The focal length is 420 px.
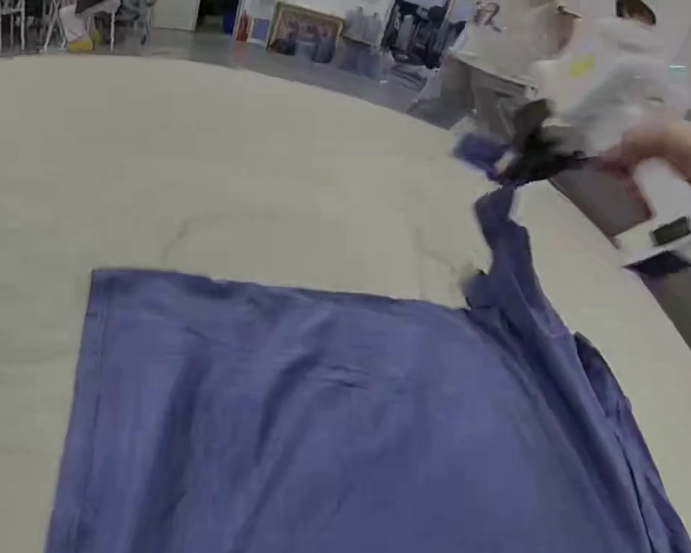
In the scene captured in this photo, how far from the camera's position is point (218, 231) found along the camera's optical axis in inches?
15.49

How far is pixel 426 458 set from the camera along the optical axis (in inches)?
10.57

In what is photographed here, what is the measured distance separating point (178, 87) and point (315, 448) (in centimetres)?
83.3

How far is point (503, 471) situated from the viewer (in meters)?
0.286

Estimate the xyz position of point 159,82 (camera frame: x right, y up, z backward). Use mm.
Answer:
(-371, 452, -814)

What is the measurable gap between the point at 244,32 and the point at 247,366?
22.001ft

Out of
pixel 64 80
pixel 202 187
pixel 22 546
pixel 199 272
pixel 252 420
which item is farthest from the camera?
pixel 64 80

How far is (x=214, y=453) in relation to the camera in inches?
8.43

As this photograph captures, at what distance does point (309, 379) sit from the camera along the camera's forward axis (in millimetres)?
283

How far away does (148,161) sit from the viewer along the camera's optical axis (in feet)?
1.560

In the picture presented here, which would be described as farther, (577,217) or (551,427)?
(577,217)

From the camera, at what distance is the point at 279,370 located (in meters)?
0.280

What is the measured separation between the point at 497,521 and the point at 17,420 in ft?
1.067

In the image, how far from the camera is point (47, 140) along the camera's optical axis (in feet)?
1.535

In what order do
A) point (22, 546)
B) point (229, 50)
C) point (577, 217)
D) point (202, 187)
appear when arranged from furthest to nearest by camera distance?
point (229, 50), point (577, 217), point (202, 187), point (22, 546)

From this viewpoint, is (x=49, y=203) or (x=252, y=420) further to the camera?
(x=49, y=203)

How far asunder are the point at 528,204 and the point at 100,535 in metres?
1.000

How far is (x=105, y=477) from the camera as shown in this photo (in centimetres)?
17.5

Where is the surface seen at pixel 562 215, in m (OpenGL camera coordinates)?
(0.567, 0.185, -1.025)

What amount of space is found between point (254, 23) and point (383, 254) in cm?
640.5

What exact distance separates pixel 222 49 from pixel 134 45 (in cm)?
111.2

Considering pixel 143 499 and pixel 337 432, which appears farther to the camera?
pixel 337 432

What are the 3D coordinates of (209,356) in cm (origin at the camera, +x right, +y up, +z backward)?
(-9.2, -5.3, -26.9)
